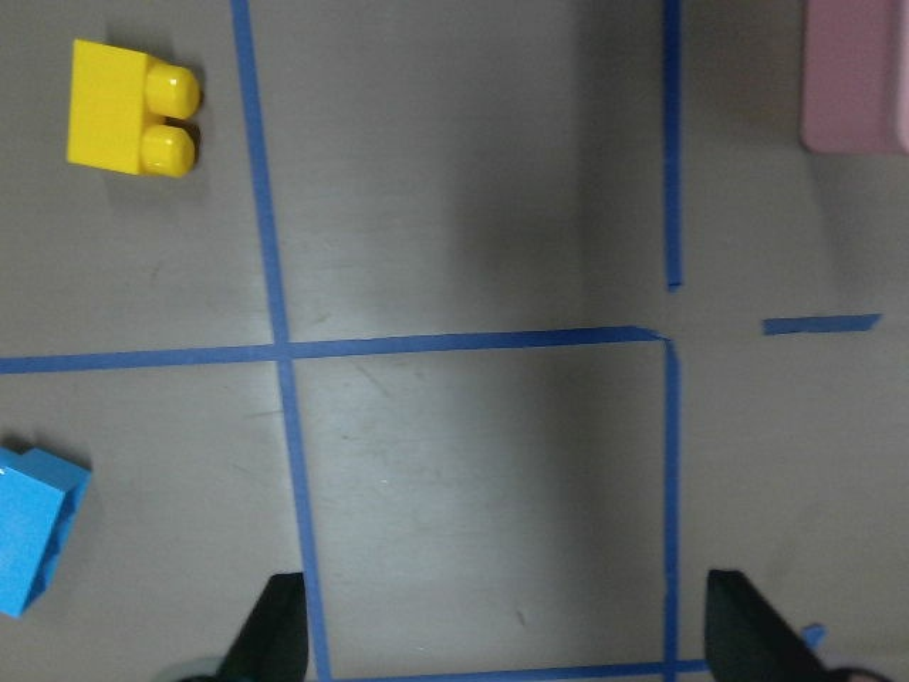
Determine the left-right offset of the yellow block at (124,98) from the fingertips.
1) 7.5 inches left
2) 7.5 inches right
1)

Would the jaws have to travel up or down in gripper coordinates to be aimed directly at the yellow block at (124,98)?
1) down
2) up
2)

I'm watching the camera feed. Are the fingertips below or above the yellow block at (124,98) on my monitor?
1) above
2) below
2)

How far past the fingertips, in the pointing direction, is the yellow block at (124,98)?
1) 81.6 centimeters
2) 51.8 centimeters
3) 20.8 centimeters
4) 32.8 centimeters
3)

